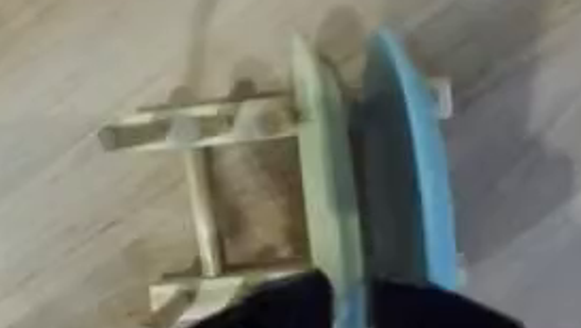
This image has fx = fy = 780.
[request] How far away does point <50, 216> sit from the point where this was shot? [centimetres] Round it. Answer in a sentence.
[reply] The estimated depth of point <50, 216> from the camera is 33 centimetres.
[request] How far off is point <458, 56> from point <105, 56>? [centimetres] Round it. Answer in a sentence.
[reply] The distance of point <105, 56> from point <458, 56> is about 14 centimetres.
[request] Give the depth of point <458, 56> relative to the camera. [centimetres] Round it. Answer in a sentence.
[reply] The camera depth at point <458, 56> is 31 centimetres.
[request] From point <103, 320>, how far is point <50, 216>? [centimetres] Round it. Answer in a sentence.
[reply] The vector from point <103, 320> to point <50, 216> has a length of 5 centimetres.
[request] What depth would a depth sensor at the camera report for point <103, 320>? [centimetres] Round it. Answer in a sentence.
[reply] The estimated depth of point <103, 320> from the camera is 33 centimetres.
